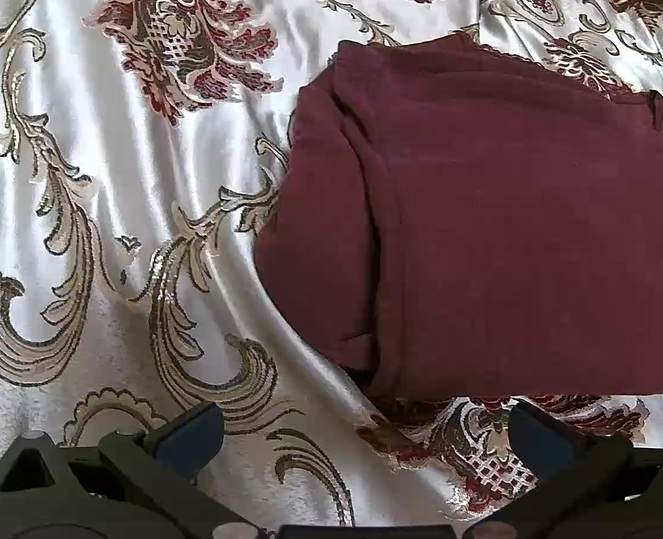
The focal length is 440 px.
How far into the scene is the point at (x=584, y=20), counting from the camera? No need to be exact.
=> The range from the camera to the point at (x=584, y=20) is 0.39 m.
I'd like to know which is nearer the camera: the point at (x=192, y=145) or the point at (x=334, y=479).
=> Between the point at (x=192, y=145) and the point at (x=334, y=479), the one closer to the camera is the point at (x=334, y=479).
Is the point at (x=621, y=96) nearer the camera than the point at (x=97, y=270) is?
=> no
